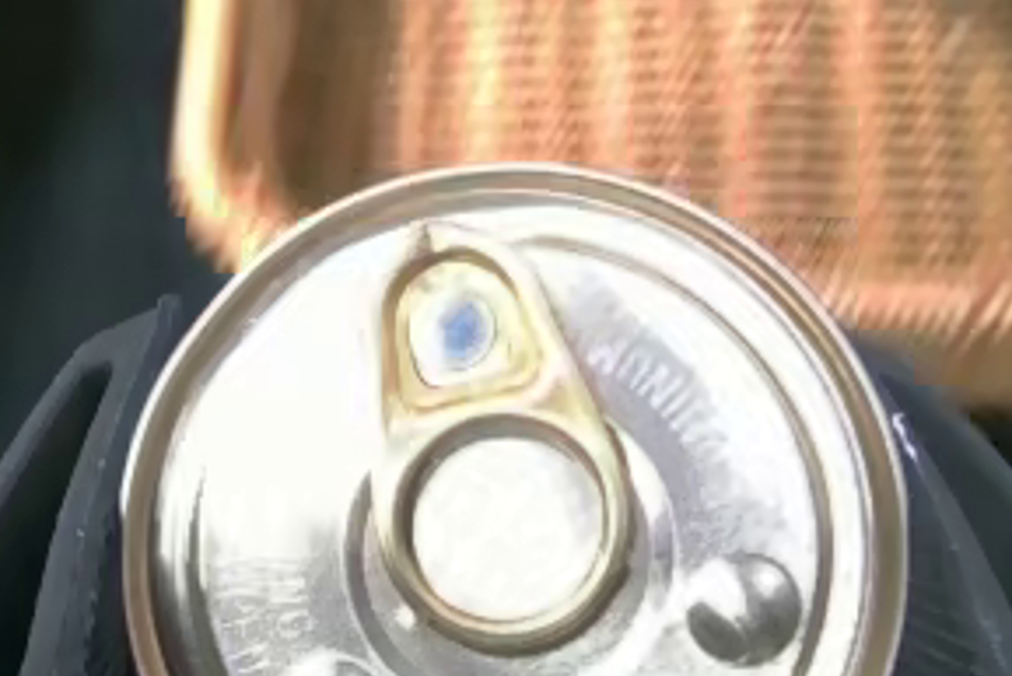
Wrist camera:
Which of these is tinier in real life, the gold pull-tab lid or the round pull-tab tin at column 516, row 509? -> the gold pull-tab lid
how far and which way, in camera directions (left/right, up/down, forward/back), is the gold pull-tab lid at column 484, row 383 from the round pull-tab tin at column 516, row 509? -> left 3mm, then up 11mm, then forward 2mm
